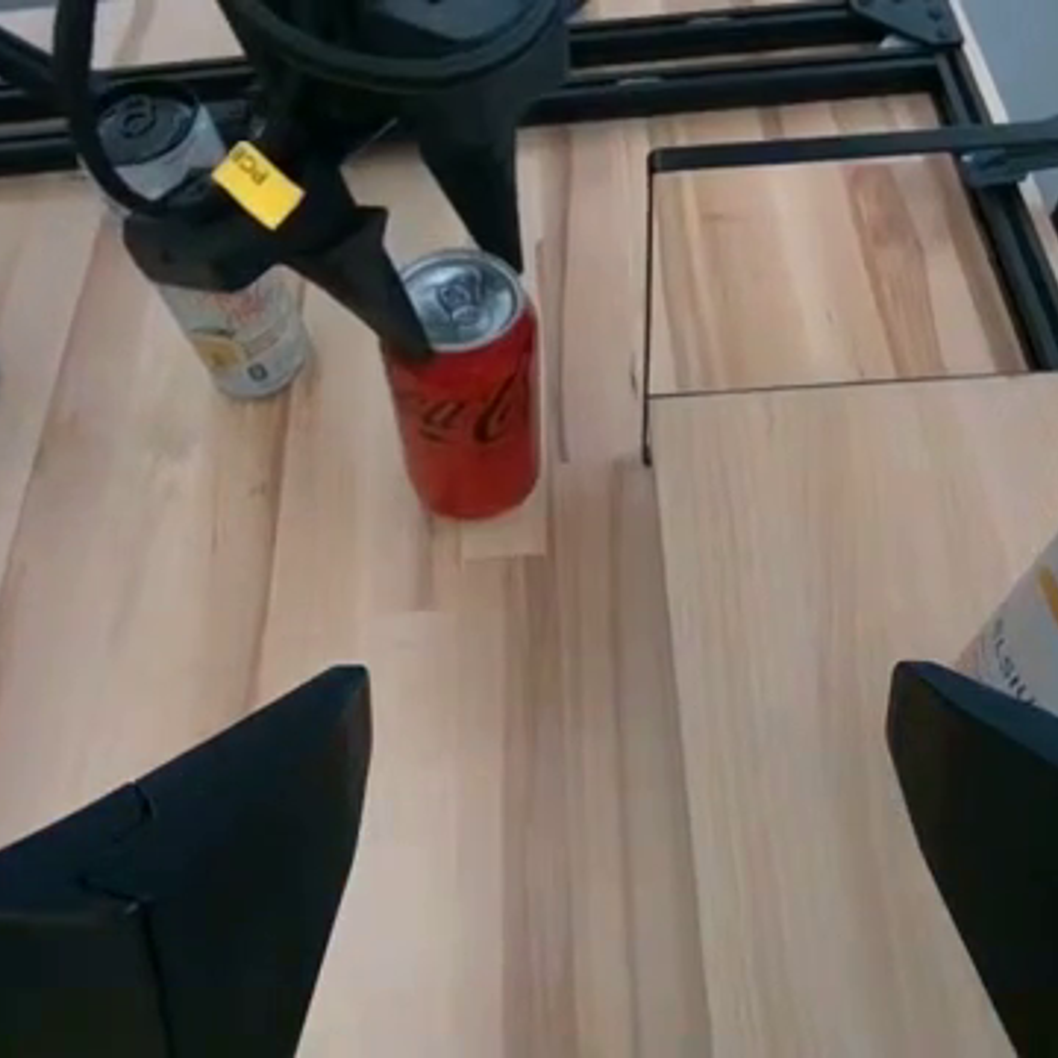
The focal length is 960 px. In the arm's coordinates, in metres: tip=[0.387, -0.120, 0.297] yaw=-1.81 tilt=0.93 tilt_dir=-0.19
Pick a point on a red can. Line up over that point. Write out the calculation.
Red can: pixel (462, 392)
Going straight down, the gripper lands at: (631, 1004)
Offset right in the picture ≈ -0.058 m
Offset up in the picture ≈ 0.208 m
Picture right, in the arm's axes = (cos(yaw), sin(yaw)) = (cos(-1.81), sin(-1.81)) = (-0.237, -0.972)
Picture up, in the arm's axes = (-sin(yaw), cos(yaw)) = (0.972, -0.237)
Move = offset right × picture right + offset up × picture up = -0.058 × (-0.237, -0.972) + 0.208 × (0.972, -0.237) = (0.216, 0.007) m
New position = tip + move = (0.387, -0.120) + (0.216, 0.007) = (0.603, -0.113) m
Length of the move = √(0.216² + 0.007²) = 0.216 m
Lined up before the move (within 0.02 m)? 0.216 ≥ 0.02, so no
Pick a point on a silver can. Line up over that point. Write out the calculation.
Silver can: pixel (163, 145)
Going straight down, the gripper lands at: (631, 1004)
Offset right in the picture ≈ -0.178 m
Offset up in the picture ≈ 0.301 m
Picture right, in the arm's axes = (cos(yaw), sin(yaw)) = (cos(-1.81), sin(-1.81)) = (-0.237, -0.972)
Picture up, in the arm's axes = (-sin(yaw), cos(yaw)) = (0.972, -0.237)
Move = offset right × picture right + offset up × picture up = -0.178 × (-0.237, -0.972) + 0.301 × (0.972, -0.237) = (0.335, 0.102) m
New position = tip + move = (0.387, -0.120) + (0.335, 0.102) = (0.722, -0.018) m
Length of the move = √(0.335² + 0.102²) = 0.350 m
Lined up before the move (within 0.02 m)? 0.350 ≥ 0.02, so no
